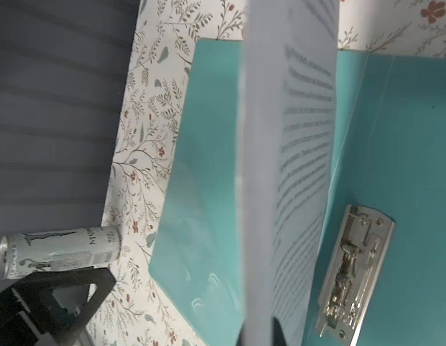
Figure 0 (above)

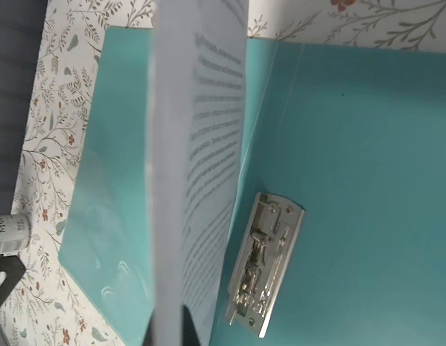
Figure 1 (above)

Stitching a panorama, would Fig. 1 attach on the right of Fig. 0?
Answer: yes
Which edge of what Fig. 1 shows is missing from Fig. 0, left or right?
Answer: right
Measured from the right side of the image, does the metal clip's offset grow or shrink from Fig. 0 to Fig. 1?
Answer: grow
